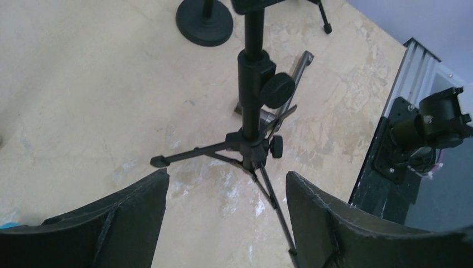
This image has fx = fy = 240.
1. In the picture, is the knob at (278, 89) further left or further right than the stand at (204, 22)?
right
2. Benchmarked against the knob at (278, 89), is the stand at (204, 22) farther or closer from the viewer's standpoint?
farther
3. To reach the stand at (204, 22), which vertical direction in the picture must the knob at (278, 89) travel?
up
